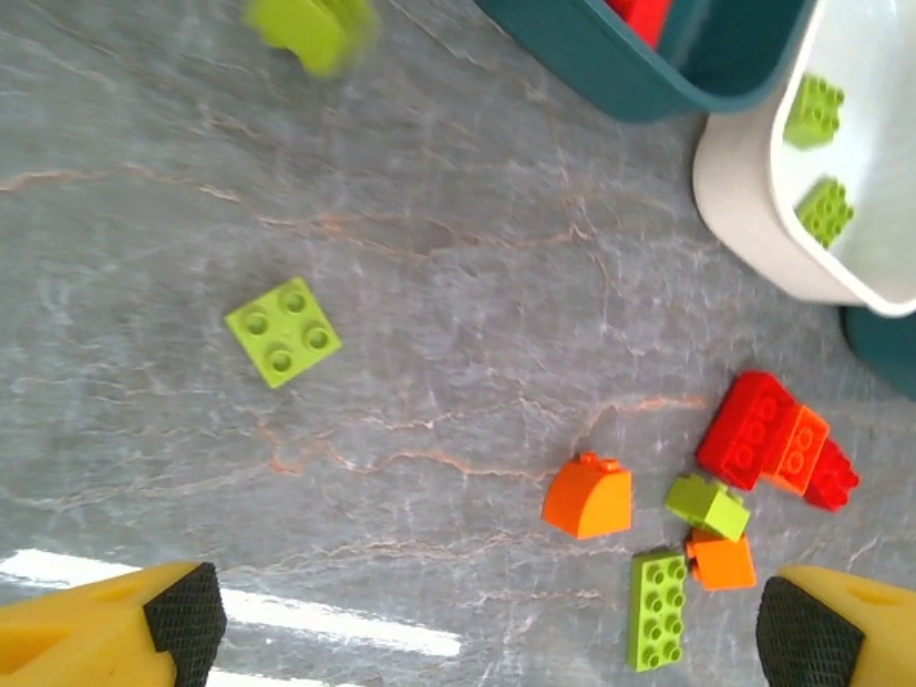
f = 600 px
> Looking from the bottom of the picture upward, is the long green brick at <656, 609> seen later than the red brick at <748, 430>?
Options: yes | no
no
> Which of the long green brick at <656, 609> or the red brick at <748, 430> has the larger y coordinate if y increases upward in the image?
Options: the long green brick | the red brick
the red brick
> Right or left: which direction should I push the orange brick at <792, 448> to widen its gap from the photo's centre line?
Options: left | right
right
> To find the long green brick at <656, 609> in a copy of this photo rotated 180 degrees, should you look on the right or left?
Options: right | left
left
